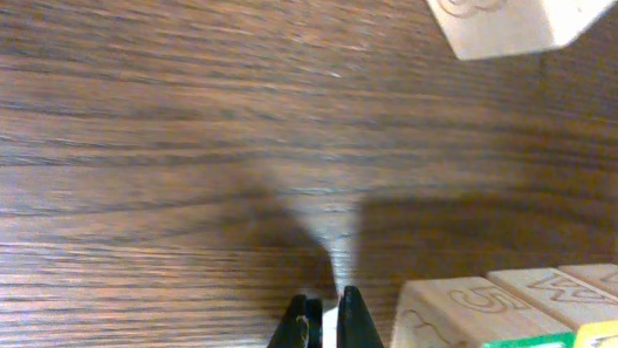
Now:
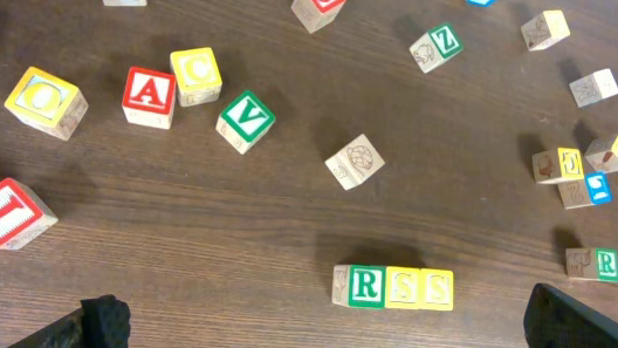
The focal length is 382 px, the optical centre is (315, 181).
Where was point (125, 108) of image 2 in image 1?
out of view
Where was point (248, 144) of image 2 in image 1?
out of view
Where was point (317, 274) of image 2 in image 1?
hidden
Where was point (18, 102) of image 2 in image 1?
out of view
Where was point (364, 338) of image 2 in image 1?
out of view
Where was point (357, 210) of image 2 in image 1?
[480, 123]
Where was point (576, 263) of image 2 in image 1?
out of view
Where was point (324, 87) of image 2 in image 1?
out of view
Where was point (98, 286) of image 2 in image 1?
out of view
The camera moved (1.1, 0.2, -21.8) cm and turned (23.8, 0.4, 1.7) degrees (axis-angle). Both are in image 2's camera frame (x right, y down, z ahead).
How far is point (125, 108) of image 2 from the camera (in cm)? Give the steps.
Same point in image 1: out of view, so can't triangulate
Depth by eye ~ 25.1 cm
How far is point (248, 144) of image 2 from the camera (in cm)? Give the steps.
Same point in image 1: out of view, so can't triangulate
Depth by eye ~ 27.5 cm
